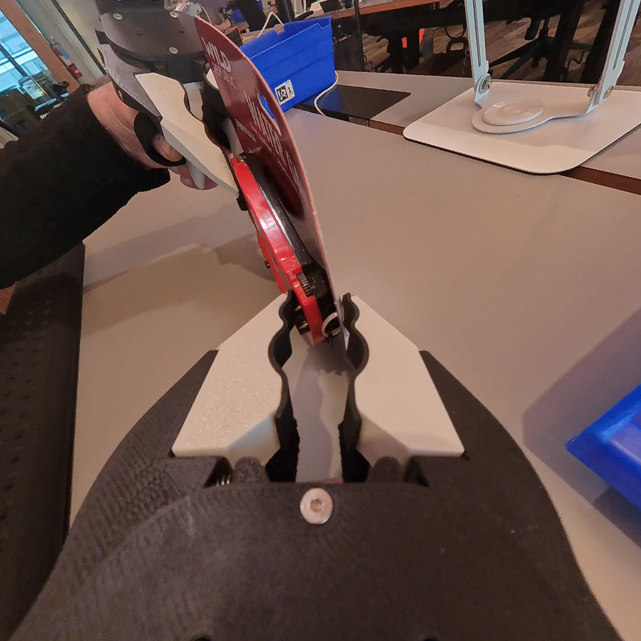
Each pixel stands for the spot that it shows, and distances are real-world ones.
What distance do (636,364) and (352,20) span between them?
2795 millimetres

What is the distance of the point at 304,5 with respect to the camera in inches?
95.93

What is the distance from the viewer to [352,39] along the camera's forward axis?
208.2 cm

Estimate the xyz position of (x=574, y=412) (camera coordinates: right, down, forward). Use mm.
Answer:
(141, 51, 149)

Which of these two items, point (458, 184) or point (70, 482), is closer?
point (70, 482)

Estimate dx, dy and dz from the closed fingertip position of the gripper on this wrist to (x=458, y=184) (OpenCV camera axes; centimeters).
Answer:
(14.8, -13.2, 13.8)

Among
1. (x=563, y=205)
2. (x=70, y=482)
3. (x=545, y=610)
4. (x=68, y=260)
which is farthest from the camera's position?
(x=68, y=260)

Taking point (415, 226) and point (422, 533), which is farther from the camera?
point (415, 226)

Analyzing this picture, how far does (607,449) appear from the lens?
101 mm

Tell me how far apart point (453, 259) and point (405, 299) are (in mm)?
58

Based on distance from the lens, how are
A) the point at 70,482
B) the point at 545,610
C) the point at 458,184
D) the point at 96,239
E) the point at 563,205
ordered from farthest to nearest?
the point at 96,239 → the point at 458,184 → the point at 563,205 → the point at 70,482 → the point at 545,610

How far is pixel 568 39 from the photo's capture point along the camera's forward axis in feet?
4.293

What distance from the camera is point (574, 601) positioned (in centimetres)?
4.2

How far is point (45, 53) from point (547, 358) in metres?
5.626

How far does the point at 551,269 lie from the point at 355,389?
0.214 m

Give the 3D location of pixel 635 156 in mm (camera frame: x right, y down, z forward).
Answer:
(285, -149, 244)

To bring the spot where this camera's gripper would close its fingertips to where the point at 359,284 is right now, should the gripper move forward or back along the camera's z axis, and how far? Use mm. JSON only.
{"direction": "forward", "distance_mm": 96}

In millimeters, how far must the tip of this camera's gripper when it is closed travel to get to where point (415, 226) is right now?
172

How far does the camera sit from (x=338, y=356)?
0.693 ft

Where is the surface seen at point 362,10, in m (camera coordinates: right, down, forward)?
(0.270, -1.995, 1.732)

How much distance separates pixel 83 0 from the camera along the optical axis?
4.110 metres

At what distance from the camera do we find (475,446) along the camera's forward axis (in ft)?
0.209

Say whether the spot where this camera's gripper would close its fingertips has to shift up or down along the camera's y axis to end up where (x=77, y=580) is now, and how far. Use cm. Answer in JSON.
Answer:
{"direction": "down", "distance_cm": 5.7}

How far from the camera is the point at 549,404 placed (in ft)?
0.507

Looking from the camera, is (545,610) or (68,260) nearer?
(545,610)

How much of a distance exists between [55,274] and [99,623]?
0.507 metres

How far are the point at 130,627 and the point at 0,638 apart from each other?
22.4 centimetres
